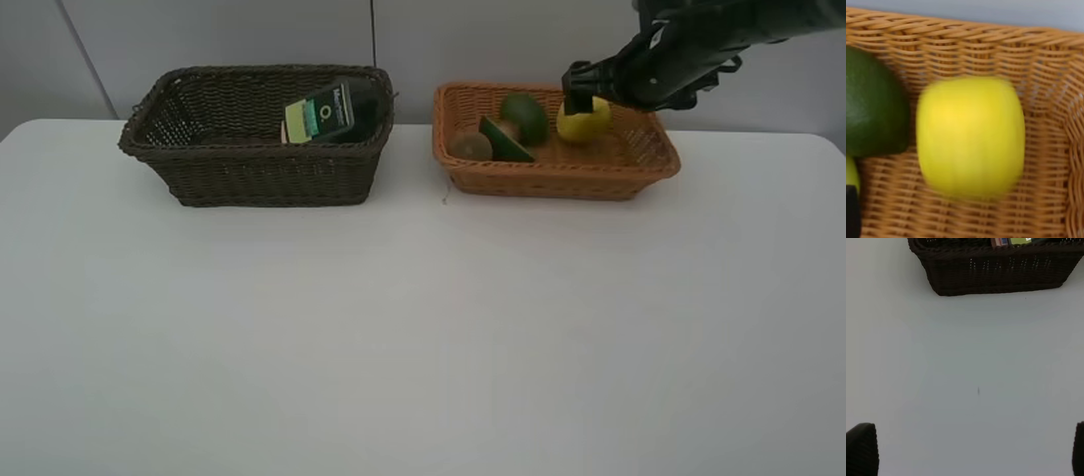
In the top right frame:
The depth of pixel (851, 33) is 222 mm.
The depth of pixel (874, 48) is 231 mm.
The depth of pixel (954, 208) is 231 mm.
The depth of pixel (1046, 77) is 232 mm.
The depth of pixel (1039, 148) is 248 mm.
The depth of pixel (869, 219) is 230 mm.
